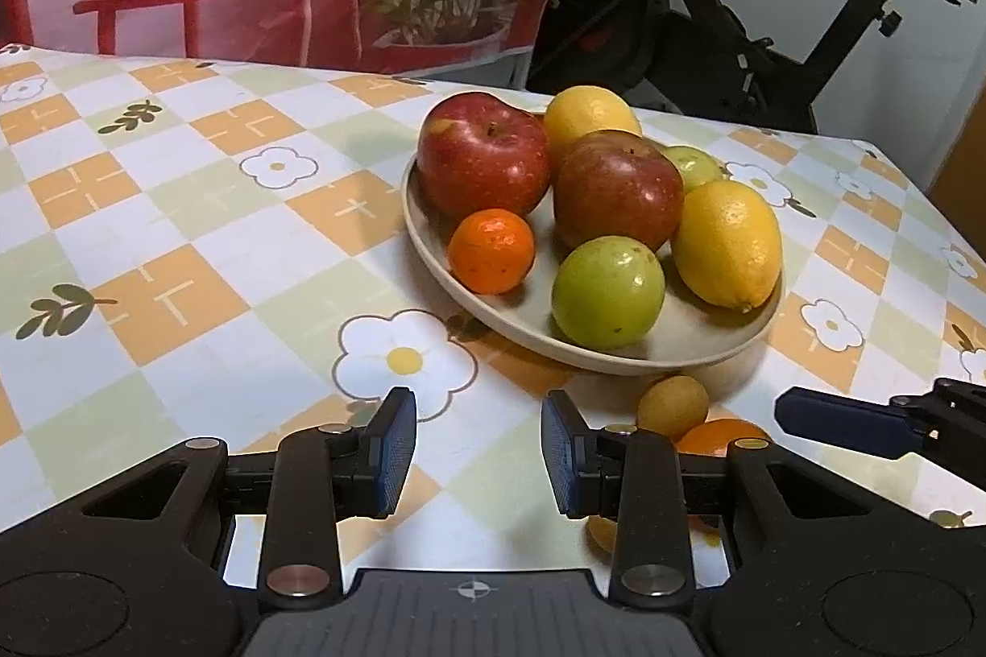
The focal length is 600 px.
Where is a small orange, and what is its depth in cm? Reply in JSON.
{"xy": [492, 253], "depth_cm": 24.8}
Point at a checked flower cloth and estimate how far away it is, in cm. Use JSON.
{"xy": [85, 233], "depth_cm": 25.4}
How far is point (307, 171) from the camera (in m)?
0.32
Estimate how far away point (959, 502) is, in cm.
20.6
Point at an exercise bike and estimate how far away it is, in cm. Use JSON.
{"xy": [740, 60], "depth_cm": 92.2}
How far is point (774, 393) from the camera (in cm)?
25.0
